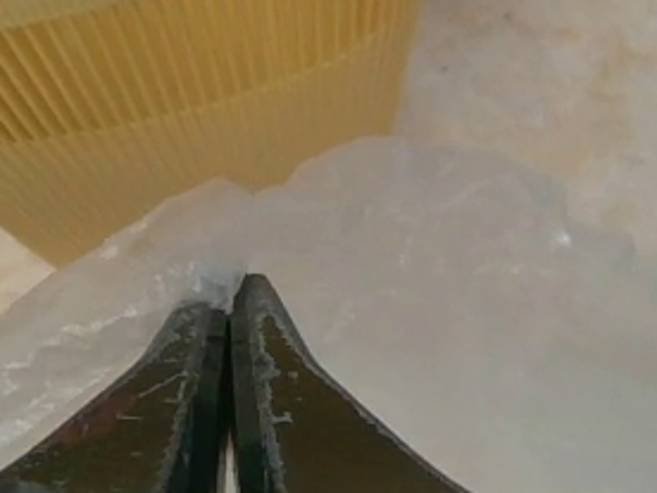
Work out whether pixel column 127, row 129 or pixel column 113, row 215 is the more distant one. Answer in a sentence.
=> The farther one is pixel column 113, row 215.
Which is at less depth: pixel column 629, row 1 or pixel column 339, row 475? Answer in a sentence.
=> Pixel column 339, row 475 sits closer.
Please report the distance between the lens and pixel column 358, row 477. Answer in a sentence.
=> The depth is 81 mm.
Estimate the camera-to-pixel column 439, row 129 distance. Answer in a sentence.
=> It's about 538 mm away.
